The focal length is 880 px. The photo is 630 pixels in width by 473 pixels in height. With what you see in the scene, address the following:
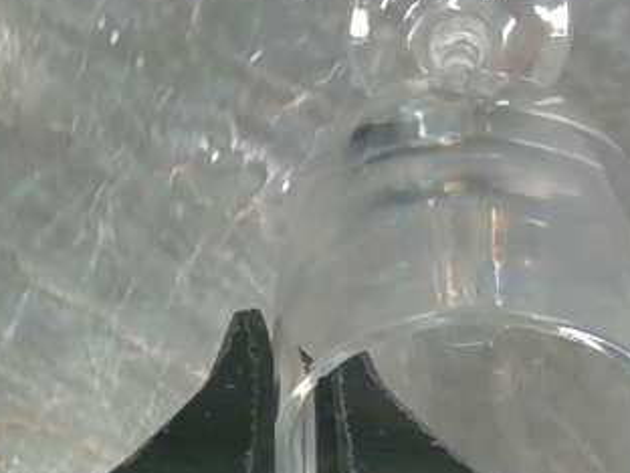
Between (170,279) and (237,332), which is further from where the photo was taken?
(170,279)

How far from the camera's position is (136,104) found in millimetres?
347

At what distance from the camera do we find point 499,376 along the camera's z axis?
0.118 meters

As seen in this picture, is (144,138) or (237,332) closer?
(237,332)

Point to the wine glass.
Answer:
[479,290]

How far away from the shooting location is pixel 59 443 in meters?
0.357

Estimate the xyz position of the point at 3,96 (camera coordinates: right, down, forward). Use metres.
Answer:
(-0.122, -0.055, 0.339)

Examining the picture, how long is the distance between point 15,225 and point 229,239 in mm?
85

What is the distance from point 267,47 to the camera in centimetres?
35.3

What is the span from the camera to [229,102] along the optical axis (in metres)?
0.353

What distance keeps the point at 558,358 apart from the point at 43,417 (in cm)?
28.2

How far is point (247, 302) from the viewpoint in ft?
1.189

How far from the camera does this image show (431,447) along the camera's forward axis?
0.089m

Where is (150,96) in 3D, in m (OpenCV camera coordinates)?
(-0.066, -0.056, 0.348)

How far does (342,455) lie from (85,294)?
282 mm

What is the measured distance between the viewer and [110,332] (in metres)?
0.355

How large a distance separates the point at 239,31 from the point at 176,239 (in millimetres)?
88
